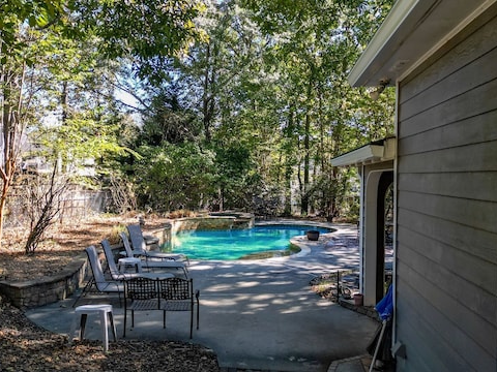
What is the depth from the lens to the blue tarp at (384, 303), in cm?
452.3
